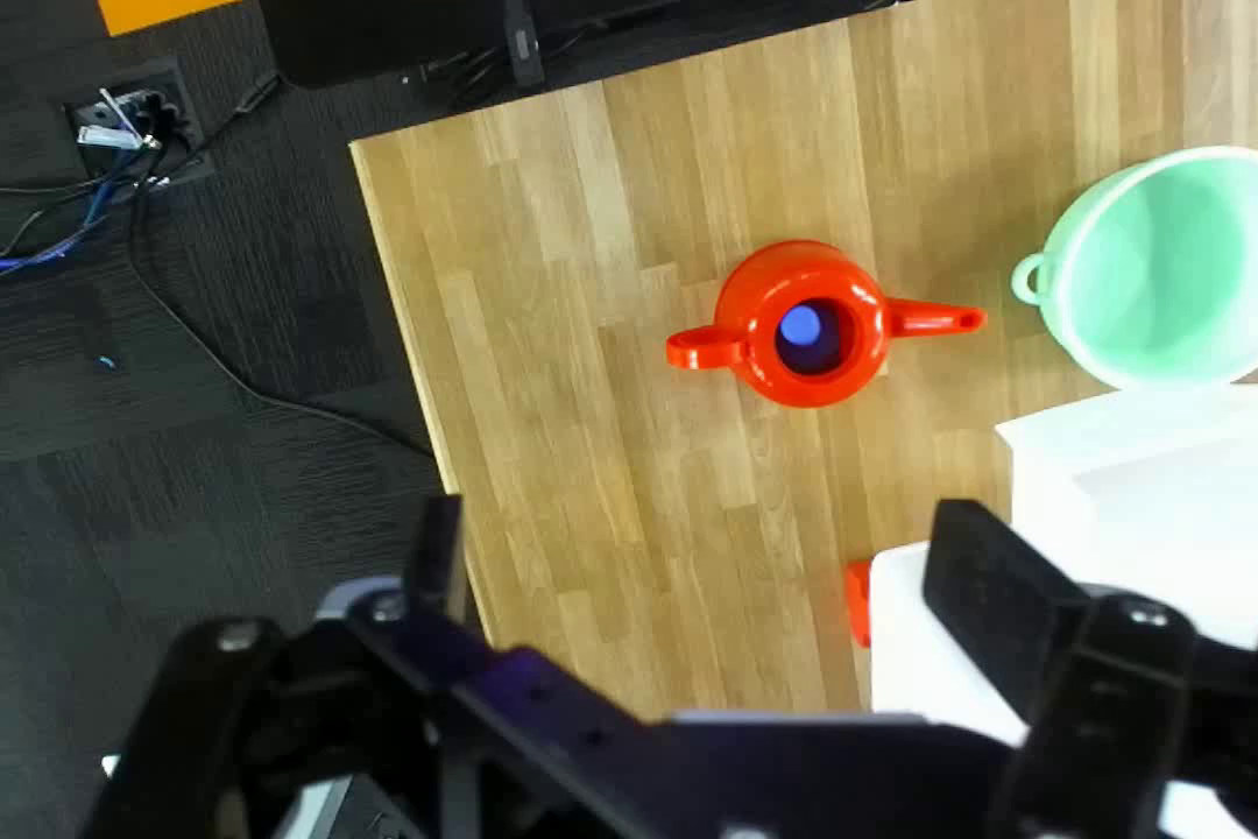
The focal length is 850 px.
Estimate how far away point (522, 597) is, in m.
0.71
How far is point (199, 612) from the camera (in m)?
1.61
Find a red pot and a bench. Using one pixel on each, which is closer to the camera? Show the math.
Red pot: pixel (758, 322), depth ≈ 53.9 cm
Bench: pixel (542, 350), depth ≈ 64.3 cm
Compare the depths: 53.9 < 64.3
Closer to the camera: red pot
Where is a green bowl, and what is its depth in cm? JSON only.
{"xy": [1171, 268], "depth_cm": 60.7}
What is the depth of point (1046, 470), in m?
0.36
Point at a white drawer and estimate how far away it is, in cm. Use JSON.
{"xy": [1135, 424], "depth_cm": 36.1}
